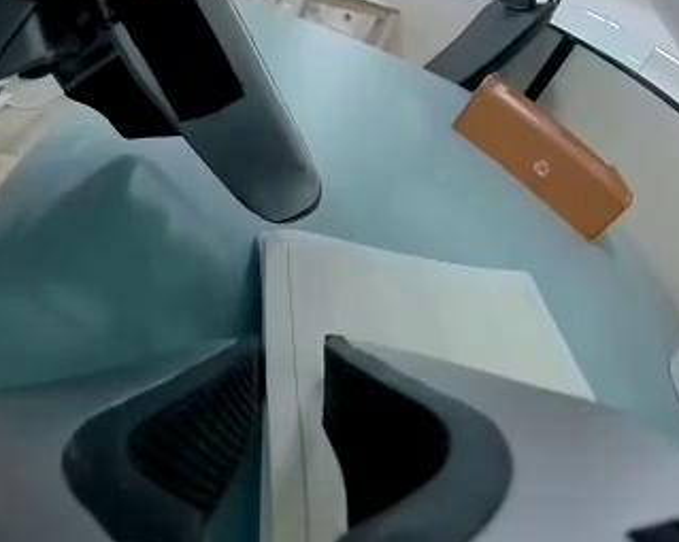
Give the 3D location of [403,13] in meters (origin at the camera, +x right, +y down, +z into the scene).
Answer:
(0.375, -1.287, 1.301)

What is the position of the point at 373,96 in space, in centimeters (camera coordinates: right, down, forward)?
(4.5, -20.0, 33.8)

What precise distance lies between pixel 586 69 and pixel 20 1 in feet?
3.025

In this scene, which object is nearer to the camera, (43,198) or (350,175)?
(43,198)

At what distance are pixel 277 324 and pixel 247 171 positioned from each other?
0.069m

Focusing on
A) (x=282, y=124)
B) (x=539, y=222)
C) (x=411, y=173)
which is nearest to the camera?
(x=282, y=124)

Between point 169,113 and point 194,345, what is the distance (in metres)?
0.086

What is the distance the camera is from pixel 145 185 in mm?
142

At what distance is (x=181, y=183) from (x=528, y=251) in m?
0.288

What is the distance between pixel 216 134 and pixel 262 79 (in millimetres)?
20

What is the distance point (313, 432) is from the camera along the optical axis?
11.7cm

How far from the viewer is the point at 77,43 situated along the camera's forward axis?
71mm

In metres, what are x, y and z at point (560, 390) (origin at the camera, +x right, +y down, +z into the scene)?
(0.136, 0.080, 0.187)

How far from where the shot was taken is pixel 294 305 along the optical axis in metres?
0.143

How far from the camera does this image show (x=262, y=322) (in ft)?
0.441

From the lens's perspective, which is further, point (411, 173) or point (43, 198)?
point (411, 173)

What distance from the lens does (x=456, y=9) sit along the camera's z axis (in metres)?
0.961

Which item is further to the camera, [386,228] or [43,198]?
[386,228]

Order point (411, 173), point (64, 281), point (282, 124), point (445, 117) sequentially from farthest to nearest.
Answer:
1. point (445, 117)
2. point (411, 173)
3. point (64, 281)
4. point (282, 124)

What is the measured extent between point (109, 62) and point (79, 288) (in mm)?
96

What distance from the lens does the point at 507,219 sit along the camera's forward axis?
298 millimetres

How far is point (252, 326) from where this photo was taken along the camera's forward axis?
0.134 m

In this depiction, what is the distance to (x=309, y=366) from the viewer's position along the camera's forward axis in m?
0.131
